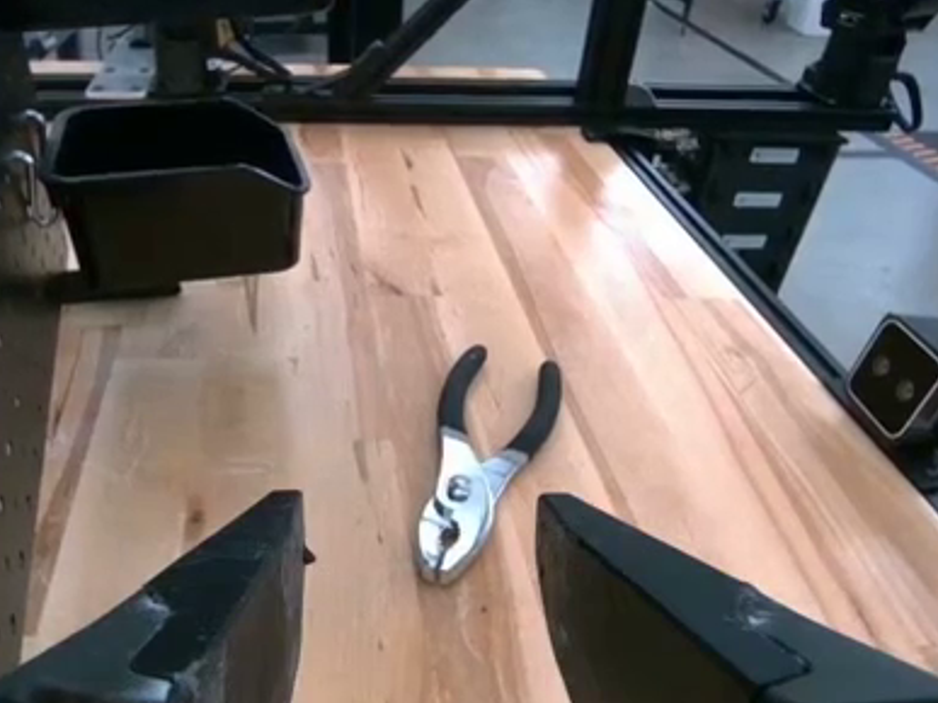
[INFO] gripper opening for the black bin at pixel column 170, row 185: 11 centimetres
[INFO] the black bin at pixel column 170, row 185 observed depth: 32 centimetres
